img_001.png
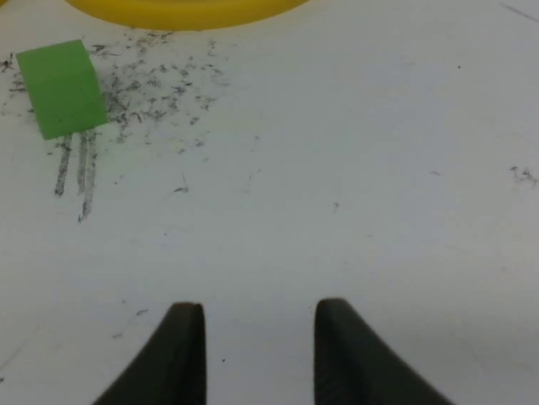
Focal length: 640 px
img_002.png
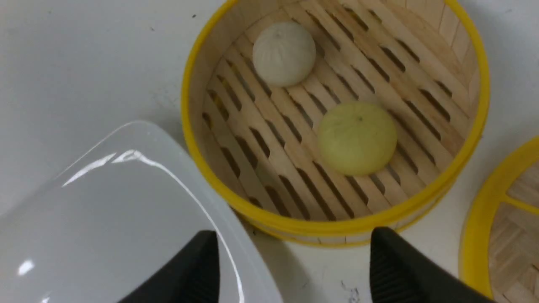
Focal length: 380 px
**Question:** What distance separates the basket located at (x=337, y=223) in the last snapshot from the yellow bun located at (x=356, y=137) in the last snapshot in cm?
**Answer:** about 6.3 centimeters

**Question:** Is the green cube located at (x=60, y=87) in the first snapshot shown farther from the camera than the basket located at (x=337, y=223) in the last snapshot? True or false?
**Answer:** true

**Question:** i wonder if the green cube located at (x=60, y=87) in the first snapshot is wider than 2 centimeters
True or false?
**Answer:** true

